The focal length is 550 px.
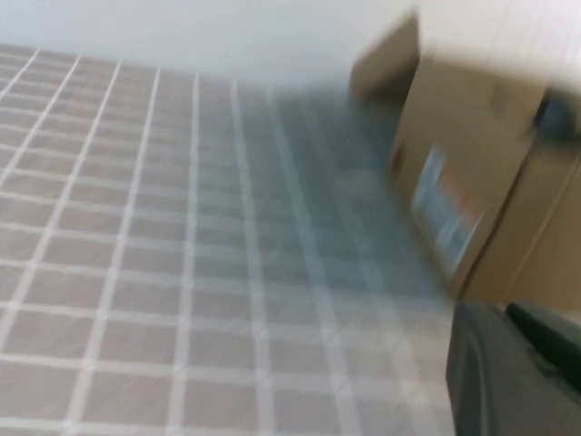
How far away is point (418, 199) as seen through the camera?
523 mm

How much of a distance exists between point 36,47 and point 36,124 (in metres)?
0.213

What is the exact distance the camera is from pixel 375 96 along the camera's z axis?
0.730 meters

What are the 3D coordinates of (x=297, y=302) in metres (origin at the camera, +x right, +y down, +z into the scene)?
(0.007, 0.052, 0.395)

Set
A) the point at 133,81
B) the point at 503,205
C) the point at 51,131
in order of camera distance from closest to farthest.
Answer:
the point at 503,205 < the point at 51,131 < the point at 133,81

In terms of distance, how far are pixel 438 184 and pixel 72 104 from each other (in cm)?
39.4

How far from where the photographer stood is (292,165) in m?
0.582

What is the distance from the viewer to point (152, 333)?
33.9 cm

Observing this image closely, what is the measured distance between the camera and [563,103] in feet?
1.746

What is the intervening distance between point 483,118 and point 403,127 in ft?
0.486

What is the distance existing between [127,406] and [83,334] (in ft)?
0.193

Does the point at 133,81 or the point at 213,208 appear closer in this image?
the point at 213,208

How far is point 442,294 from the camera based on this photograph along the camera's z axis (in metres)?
0.442

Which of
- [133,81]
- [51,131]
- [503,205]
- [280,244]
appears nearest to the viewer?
[503,205]

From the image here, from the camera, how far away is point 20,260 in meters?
0.371

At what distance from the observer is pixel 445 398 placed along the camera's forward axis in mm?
350

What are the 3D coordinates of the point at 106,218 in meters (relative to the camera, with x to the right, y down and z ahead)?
(-0.141, -0.009, 0.432)

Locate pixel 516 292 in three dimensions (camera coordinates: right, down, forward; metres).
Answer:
(0.172, 0.046, 0.416)

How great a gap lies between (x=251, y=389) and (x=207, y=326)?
0.056 m

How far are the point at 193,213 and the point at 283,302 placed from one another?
0.402ft

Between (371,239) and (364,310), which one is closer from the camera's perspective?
(364,310)

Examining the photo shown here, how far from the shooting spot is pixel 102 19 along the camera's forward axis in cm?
68.7
